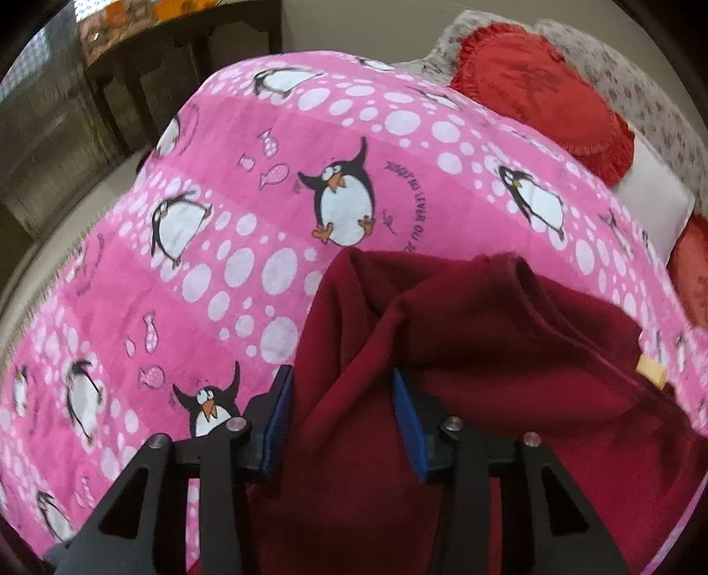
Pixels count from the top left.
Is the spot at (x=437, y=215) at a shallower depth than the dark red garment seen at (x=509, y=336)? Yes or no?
no
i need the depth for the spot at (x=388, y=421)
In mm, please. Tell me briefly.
The range from the camera to the spot at (x=388, y=421) is 97 millimeters.
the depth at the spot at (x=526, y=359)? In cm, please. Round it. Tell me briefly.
Along the camera's viewing axis, the spot at (x=526, y=359) is 9 centimeters out.
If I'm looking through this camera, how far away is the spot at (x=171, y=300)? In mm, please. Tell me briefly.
In this image, the depth of the spot at (x=171, y=300) is roughly 135 millimeters.
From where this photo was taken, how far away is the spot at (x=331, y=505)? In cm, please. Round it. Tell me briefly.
The spot at (x=331, y=505) lies at roughly 8 centimeters from the camera.
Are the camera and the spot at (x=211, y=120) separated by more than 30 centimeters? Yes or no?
no
